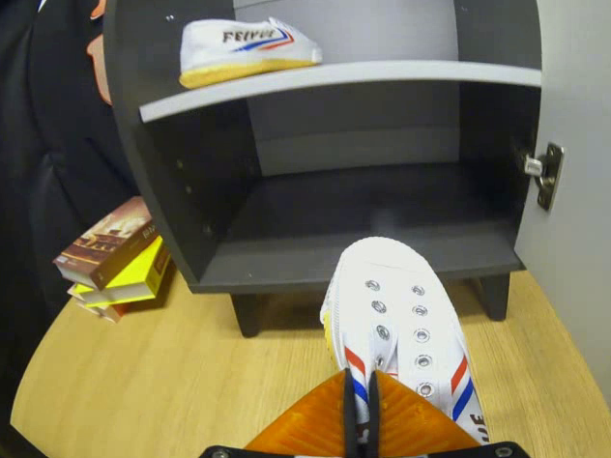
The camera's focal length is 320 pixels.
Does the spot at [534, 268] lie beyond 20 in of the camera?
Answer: No.
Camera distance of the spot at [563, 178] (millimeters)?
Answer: Seen from the camera, the spot at [563, 178] lies at a depth of 176 mm.
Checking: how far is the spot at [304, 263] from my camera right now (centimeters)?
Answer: The spot at [304, 263] has a depth from the camera of 31 cm.
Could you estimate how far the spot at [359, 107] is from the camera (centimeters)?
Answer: The spot at [359, 107] appears at a camera distance of 47 cm.
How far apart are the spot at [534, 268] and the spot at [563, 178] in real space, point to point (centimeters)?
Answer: The spot at [534, 268] and the spot at [563, 178] sit about 10 cm from each other.
